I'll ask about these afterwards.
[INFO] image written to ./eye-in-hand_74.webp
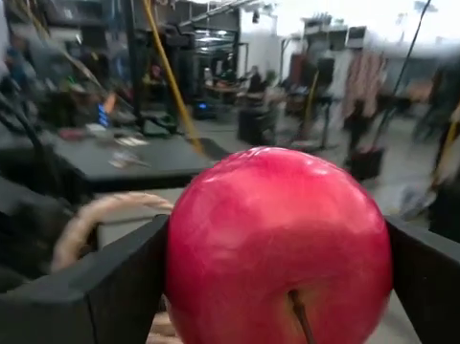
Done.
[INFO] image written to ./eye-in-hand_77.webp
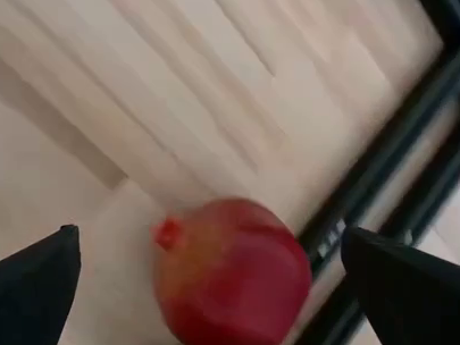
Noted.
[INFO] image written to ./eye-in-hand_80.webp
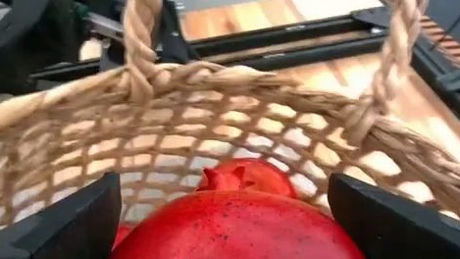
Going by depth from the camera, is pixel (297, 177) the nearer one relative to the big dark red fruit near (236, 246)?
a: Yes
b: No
b: No
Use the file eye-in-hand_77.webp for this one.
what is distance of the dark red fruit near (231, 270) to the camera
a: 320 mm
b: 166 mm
b: 166 mm
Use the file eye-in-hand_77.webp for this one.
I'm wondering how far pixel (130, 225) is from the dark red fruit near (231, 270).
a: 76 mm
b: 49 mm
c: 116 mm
a: 76 mm
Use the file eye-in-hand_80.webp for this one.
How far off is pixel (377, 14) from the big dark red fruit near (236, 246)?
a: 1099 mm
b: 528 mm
b: 528 mm
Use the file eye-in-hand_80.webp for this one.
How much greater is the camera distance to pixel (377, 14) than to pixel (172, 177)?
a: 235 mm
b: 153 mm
a: 235 mm
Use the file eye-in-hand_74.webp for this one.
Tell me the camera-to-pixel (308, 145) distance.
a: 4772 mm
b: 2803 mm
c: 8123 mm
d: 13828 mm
a: 4772 mm
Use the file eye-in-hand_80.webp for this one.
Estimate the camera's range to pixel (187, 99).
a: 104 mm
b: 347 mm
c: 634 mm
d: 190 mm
d: 190 mm
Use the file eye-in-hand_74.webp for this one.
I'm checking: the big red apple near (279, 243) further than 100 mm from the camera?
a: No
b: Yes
a: No
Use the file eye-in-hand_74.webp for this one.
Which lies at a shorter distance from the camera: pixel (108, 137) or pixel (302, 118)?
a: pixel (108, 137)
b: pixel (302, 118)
a: pixel (108, 137)
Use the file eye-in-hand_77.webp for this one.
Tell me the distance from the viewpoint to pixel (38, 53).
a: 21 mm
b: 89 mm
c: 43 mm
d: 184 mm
d: 184 mm
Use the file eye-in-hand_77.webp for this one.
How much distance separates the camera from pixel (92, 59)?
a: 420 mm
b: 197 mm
b: 197 mm
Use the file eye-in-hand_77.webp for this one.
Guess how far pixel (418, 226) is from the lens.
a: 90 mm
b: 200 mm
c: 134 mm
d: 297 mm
d: 297 mm
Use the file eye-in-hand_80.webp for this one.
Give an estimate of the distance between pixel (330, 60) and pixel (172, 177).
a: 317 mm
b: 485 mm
a: 317 mm
